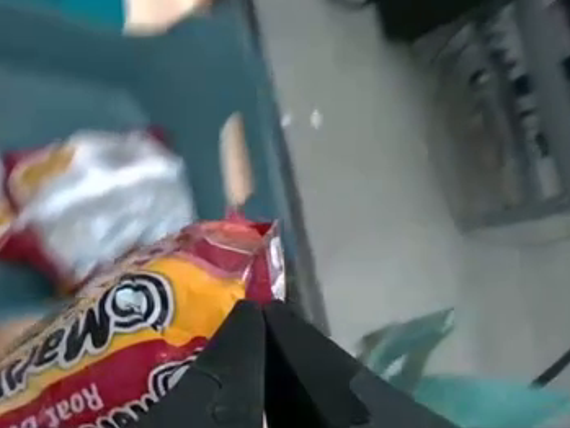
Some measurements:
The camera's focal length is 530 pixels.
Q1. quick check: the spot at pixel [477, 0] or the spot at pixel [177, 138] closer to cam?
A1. the spot at pixel [177, 138]

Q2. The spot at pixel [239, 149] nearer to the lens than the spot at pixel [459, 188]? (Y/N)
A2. Y

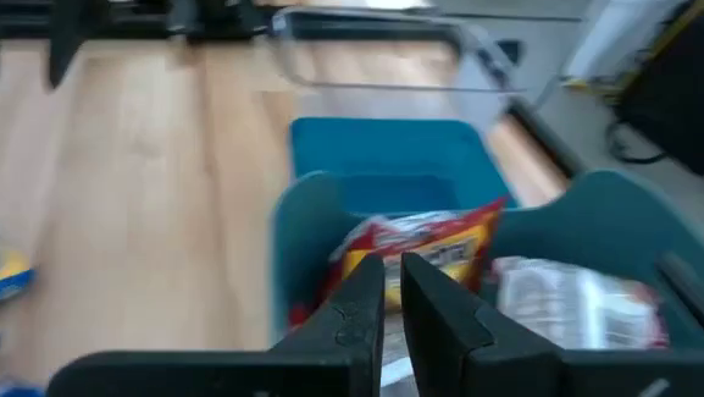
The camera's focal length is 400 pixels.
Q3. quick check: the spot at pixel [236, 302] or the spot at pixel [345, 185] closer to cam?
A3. the spot at pixel [236, 302]

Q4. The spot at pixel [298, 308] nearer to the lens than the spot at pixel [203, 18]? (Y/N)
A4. Y

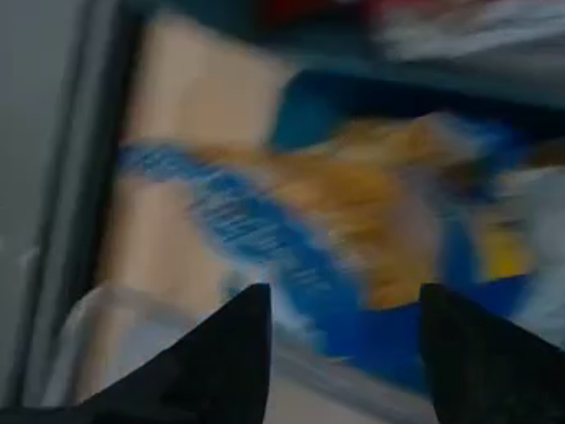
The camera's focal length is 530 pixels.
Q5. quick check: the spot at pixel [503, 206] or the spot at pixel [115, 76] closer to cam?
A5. the spot at pixel [503, 206]

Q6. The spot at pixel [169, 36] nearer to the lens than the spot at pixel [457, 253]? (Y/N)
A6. N

